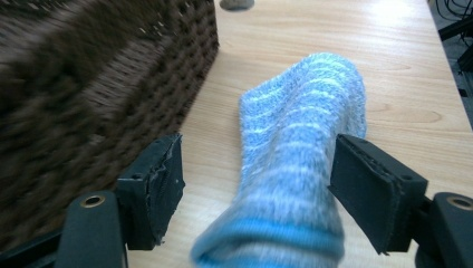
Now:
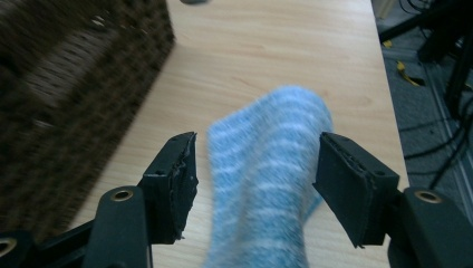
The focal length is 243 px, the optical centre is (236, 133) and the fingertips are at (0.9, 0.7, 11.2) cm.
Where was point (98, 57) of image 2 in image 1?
[152, 65]
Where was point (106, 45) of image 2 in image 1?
[160, 52]
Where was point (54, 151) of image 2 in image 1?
[105, 166]
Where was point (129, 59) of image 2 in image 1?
[178, 67]
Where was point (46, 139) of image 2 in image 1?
[99, 153]
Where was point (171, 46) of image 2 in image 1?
[215, 53]
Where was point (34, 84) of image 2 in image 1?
[91, 95]
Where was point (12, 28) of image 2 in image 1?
[77, 33]
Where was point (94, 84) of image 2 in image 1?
[146, 93]
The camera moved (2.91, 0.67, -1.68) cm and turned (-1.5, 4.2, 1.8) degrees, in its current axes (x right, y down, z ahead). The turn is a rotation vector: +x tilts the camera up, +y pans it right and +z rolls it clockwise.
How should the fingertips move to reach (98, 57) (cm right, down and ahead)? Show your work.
In image 1: (152, 65)
Lens distortion: small
Without the rotation = (152, 65) rotated by (1.5, -4.2, -1.8) degrees = (128, 59)
Disparity in x = 128 - 98 = 30 px
Pixels from centre = 128 - 236 = -108 px
Depth = (focal length * move right - pixels from centre * move ahead) / disparity = (243 * 2.91 - (-108) * (-1.68)) / 30 = (707.13 - 181.44) / 30 = 525.69 / 30 = 17.5 cm
Right of the camera = (x - centre x) * depth / focal length = (98 - 236) * 17.5 / 243 = -9.9 cm
Down from the camera = (y - centre y) * depth / focal length = (57 - 133) * 17.5 / 243 = -5.5 cm
Offset = (right, down, depth) - fingertips = (-9.9, -5.5, 17.5) - (0.9, 0.7, 11.2) = (-10.8, -6.2, 6.3) cm
Between the fingers? no
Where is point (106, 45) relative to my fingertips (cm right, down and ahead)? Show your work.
In image 1: (160, 52)
Lens distortion: small
Without the rotation = (160, 52) rotated by (1.5, -4.2, -1.8) degrees = (136, 45)
Disparity in x = 136 - 106 = 30 px
Pixels from centre = 136 - 236 = -100 px
Depth = (focal length * move right - pixels from centre * move ahead) / disparity = (243 * 2.91 - (-100) * (-1.68)) / 30 = (707.13 - 168) / 30 = 539.13 / 30 = 18.0 cm
Right of the camera = (x - centre x) * depth / focal length = (106 - 236) * 18.0 / 243 = -9.6 cm
Down from the camera = (y - centre y) * depth / focal length = (45 - 133) * 18.0 / 243 = -6.5 cm
Offset = (right, down, depth) - fingertips = (-9.6, -6.5, 18.0) - (0.9, 0.7, 11.2) = (-10.5, -7.2, 6.8) cm
Between the fingers? no
